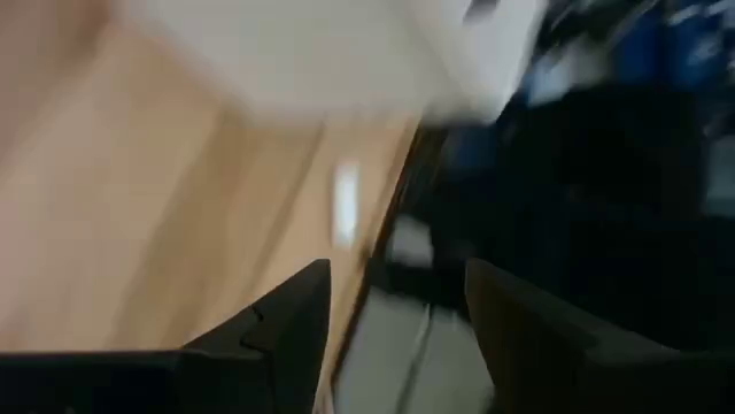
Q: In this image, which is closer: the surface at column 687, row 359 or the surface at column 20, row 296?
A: That's the surface at column 687, row 359.
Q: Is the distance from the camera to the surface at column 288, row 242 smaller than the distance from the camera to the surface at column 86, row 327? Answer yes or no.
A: No
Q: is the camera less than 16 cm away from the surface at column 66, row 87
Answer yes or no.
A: No
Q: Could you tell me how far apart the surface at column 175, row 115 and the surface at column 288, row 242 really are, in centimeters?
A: They're about 14.9 cm apart.
